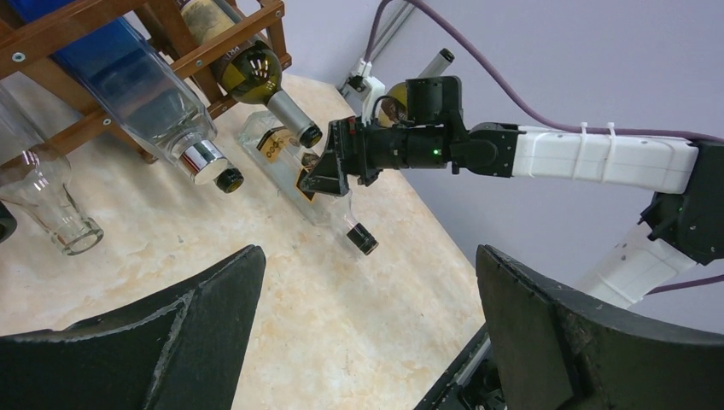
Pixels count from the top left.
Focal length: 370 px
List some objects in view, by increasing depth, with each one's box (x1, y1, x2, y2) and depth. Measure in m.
1. clear glass bottle: [0, 202, 17, 243]; 0.181 m
2. wooden wine rack: [0, 0, 291, 162]; 0.247 m
3. clear glass bottle: [0, 85, 103, 255]; 0.278 m
4. clear glass bottle: [9, 0, 241, 192]; 0.286 m
5. clear glass bottle: [175, 0, 322, 148]; 0.421 m

